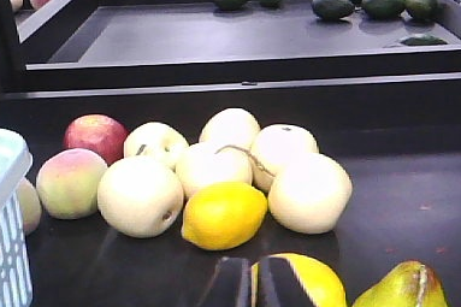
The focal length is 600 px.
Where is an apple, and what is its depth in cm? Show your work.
Pixel: (140, 196)
Endpoints: (111, 167), (169, 225)
Apparent size = sqrt((169 - 111)^2 + (225 - 167)^2) = 82 px
Actual size: about 8.4 cm
Depth = focal length * actual size / apparent size = 600 * 8.4 / 82 = 61.5 cm
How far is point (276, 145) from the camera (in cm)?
66.1
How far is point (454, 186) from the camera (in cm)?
68.8
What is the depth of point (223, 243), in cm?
57.6
